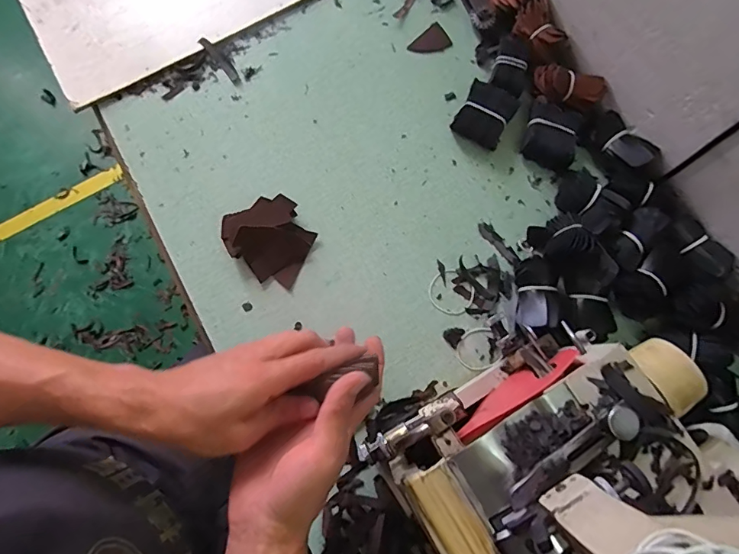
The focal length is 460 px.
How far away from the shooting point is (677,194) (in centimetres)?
52.3

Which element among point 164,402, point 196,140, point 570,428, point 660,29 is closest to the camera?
point 164,402

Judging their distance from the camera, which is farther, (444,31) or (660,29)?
(444,31)

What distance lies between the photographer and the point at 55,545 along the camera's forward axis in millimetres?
248

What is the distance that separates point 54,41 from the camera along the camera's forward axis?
1.893ft

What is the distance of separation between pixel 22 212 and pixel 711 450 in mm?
1677

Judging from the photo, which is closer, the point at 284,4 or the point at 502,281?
the point at 502,281

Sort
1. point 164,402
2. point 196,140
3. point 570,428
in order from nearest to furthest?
1. point 164,402
2. point 570,428
3. point 196,140

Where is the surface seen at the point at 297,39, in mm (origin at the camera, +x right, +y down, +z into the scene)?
(-92, -304, 583)

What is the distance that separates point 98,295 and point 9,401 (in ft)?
3.805

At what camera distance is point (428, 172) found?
0.554m

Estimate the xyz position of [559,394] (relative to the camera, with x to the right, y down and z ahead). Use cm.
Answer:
(15.5, 9.6, 37.2)

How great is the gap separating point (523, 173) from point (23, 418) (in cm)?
53.2

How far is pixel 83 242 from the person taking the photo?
1.335 meters

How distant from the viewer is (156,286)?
1.315 metres

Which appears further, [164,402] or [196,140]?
[196,140]

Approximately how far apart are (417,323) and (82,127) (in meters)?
1.377

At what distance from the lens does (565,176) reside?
544 mm

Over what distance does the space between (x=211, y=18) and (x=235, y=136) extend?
0.521 feet

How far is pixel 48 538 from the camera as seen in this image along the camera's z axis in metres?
0.248

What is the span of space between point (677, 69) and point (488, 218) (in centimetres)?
23.1

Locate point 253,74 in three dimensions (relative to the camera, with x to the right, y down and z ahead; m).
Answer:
(-0.146, -0.255, 0.573)

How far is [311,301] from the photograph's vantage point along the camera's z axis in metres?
0.527
